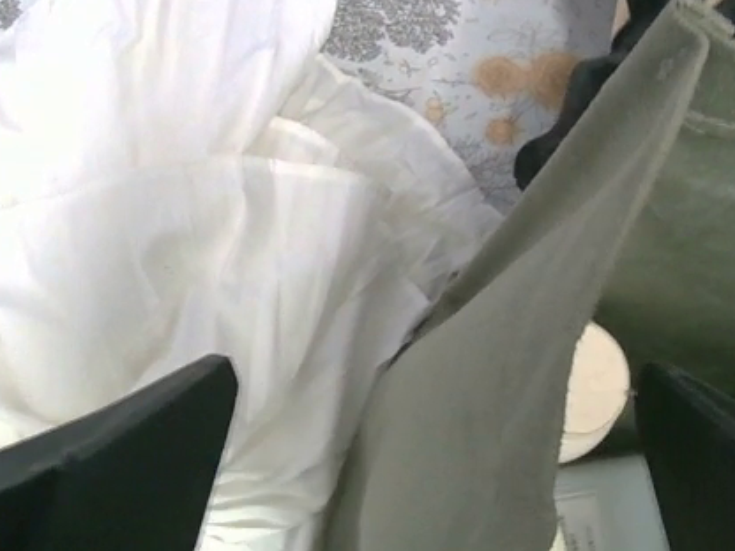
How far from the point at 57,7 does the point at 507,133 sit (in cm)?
27.6

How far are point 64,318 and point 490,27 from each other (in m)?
0.32

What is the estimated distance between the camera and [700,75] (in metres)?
0.14

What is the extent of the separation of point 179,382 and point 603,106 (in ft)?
0.35

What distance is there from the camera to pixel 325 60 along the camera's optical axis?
44.2 centimetres

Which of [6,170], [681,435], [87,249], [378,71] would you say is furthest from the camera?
[378,71]

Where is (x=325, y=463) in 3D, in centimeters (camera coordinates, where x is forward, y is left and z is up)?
(36.1, 2.1, -9.9)

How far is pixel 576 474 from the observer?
1.171 feet

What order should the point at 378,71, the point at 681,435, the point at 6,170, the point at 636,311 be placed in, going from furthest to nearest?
the point at 378,71
the point at 6,170
the point at 636,311
the point at 681,435

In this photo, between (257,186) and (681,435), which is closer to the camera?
(681,435)

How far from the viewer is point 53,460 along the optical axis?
93mm

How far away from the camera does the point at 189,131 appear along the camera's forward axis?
1.240 ft

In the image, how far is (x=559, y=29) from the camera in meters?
0.46

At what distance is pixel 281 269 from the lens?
1.191ft

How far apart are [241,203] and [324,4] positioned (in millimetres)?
131

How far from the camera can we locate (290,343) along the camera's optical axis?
357 mm

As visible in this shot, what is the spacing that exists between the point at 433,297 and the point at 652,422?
10.77 inches

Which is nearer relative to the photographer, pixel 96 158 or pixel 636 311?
pixel 636 311

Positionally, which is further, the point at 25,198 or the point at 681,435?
the point at 25,198

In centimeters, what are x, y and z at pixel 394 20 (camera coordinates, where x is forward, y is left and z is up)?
(46.0, -1.9, 17.0)

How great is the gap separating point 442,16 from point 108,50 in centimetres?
21.0

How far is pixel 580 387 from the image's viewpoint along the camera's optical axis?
0.26m

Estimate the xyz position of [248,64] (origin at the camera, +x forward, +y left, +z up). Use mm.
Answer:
(384, 64, 115)
